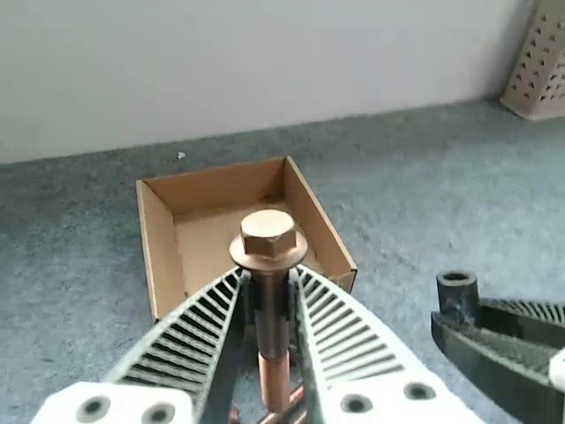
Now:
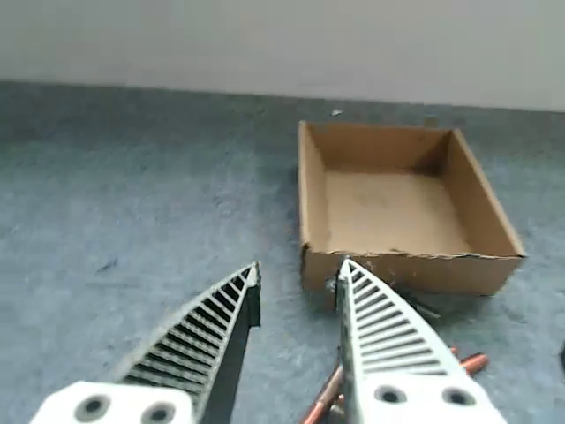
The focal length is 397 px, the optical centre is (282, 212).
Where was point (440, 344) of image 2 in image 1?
on the gripper
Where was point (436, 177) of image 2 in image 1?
[282, 201]
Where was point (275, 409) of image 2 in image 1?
out of view
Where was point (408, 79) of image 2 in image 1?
[242, 111]
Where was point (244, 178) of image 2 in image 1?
[92, 252]
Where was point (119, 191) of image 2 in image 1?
out of view
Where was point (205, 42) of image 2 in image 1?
[18, 114]
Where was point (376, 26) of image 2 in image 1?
[195, 70]
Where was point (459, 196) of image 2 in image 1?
[302, 219]
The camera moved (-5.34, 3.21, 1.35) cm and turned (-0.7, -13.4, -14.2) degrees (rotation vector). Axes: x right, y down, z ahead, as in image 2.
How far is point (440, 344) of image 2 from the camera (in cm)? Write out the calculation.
Same point in image 1: it moves with the camera, so can't triangulate
Depth: about 8.9 cm
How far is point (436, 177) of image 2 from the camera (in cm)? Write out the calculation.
Same point in image 1: (282, 201)
Lens distortion: small
Corrected for the turn = (282, 201) rotated by (0.7, 13.4, 14.2) degrees = (379, 208)
Shift in x = 379 - 436 = -57 px
Pixels from centre = 379 - 282 = 97 px
Depth = (focal length * move right - pixels from centre * move ahead) / shift = (397 * (-5.34) - 97 * 1.35) / (-57) = (-2119.98 - 130.95) / (-57) = -2250.93 / (-57) = 39.5 cm
